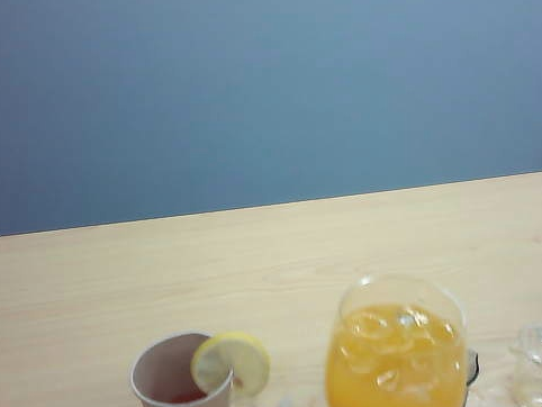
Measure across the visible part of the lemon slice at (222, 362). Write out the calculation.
True span: about 5.8 cm
Edges: (192, 359), (270, 367)
Span in the image = sqrt((270 - 192)^2 + (367 - 359)^2) = 78 px
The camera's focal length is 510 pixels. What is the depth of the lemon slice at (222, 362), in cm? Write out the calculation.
Distance = focal length * true span / span in the image = 510 * 5.8 / 78 = 37.9 cm
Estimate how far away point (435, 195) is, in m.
0.812
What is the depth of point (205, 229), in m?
0.726
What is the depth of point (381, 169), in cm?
207.0
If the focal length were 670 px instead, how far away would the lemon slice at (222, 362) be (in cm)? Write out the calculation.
Distance = focal length * true span / span in the image = 670 * 5.8 / 78 = 49.8 cm
